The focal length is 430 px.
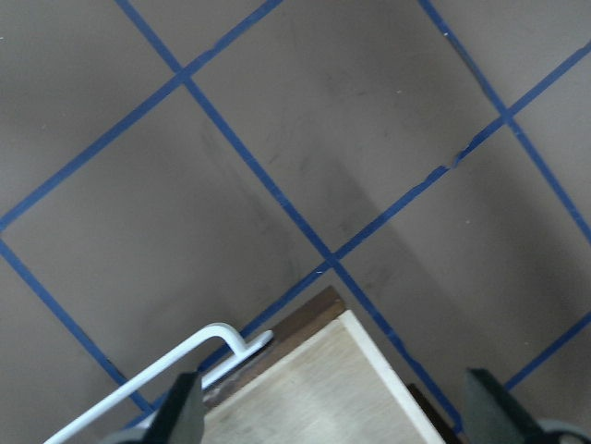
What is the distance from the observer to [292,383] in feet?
1.048

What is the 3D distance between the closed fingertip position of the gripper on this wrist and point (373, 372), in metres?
0.181

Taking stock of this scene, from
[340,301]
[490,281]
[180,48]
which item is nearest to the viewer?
[340,301]

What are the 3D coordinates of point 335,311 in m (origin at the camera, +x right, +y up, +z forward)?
(0.022, -0.058, 0.269)

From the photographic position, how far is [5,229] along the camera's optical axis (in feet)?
1.357

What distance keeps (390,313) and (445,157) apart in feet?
0.572

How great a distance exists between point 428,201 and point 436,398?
21.6 cm

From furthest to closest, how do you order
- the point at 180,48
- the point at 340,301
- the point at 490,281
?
the point at 490,281 > the point at 180,48 > the point at 340,301

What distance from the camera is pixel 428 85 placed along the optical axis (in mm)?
441

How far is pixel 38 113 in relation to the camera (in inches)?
16.09

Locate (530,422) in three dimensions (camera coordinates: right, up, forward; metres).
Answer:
(0.060, -0.053, 0.111)

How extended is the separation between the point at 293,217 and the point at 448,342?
0.217 metres

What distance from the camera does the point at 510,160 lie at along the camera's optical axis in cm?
45.5

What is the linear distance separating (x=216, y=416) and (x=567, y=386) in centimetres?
40.1

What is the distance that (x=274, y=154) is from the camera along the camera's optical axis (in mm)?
432

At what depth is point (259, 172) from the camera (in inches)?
17.01

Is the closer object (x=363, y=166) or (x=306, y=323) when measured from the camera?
(x=306, y=323)

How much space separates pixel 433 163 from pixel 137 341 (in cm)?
35.6

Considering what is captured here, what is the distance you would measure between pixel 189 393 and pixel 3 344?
0.398 m

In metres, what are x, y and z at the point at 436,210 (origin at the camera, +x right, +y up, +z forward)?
(0.143, 0.009, 0.452)

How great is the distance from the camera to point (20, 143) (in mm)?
409

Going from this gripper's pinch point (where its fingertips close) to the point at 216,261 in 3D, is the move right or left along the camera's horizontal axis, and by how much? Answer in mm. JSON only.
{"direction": "left", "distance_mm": 97}

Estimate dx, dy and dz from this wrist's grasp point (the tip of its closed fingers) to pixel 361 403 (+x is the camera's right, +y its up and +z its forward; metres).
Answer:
(0.035, -0.080, 0.165)

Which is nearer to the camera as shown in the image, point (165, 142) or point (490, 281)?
point (165, 142)

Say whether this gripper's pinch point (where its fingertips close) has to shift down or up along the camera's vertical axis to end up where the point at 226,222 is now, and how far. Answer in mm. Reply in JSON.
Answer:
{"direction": "up", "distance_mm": 57}

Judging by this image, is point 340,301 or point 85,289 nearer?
point 340,301

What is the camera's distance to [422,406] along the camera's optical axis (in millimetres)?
420
